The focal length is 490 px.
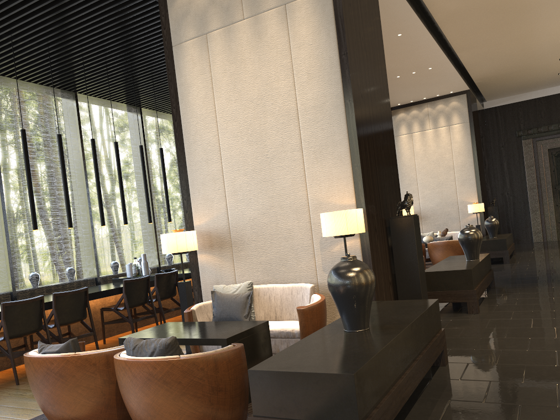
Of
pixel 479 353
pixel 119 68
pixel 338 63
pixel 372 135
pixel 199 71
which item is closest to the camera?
pixel 479 353

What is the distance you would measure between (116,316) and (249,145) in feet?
11.6

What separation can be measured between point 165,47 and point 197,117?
90 cm

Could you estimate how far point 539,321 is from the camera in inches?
191

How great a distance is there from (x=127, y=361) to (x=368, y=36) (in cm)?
404

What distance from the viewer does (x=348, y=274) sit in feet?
9.81

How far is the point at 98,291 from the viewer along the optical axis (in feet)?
20.9

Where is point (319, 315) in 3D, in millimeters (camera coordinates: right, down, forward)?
(341, 901, 4143)

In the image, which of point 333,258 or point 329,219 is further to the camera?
point 333,258

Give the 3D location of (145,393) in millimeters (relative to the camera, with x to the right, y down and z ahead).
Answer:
(-732, 996, 2600)

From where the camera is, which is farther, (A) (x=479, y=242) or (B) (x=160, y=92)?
(B) (x=160, y=92)

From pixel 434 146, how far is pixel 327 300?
926 centimetres

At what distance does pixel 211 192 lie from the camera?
17.5 feet

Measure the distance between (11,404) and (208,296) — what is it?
82.7 inches

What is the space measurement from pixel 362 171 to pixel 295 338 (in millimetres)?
1628

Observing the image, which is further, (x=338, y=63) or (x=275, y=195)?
(x=275, y=195)

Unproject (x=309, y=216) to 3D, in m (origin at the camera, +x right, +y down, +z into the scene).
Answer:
(0.29, 0.06, 4.78)

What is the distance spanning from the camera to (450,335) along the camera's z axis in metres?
4.71

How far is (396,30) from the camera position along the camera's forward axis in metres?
8.00

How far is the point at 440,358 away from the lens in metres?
3.77

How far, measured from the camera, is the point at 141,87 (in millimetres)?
8488

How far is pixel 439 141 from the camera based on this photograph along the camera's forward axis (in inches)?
504

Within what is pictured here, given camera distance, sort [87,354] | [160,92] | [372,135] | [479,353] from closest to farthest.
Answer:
1. [87,354]
2. [479,353]
3. [372,135]
4. [160,92]
